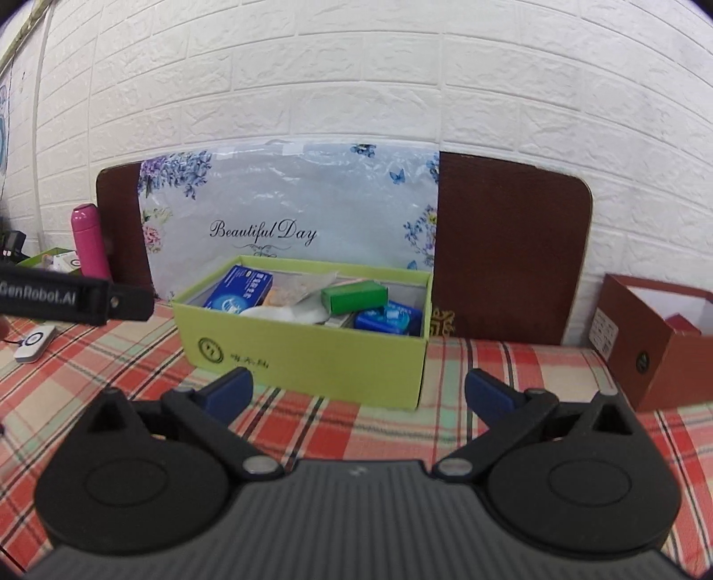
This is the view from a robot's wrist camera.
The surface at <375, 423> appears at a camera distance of 29.9 cm.
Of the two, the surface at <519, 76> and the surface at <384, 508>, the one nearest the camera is the surface at <384, 508>.
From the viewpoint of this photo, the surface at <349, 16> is 33.3 cm away.
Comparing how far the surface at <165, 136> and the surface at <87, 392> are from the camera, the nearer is the surface at <87, 392>.
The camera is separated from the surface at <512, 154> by 36.6 cm.
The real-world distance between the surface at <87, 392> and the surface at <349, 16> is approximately 58.6 cm.
